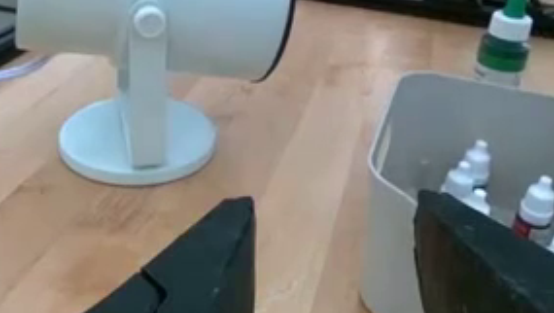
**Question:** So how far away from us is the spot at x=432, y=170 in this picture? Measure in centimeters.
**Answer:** 39.7 centimeters.

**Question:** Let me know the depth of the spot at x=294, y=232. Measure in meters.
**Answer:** 0.355 meters.

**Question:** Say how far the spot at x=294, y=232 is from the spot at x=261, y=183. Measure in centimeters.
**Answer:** 5.1 centimeters.

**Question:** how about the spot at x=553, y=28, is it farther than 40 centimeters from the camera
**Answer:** Yes.

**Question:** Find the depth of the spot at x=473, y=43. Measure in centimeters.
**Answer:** 64.8 centimeters.

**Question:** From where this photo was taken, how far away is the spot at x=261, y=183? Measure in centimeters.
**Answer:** 39.4 centimeters.

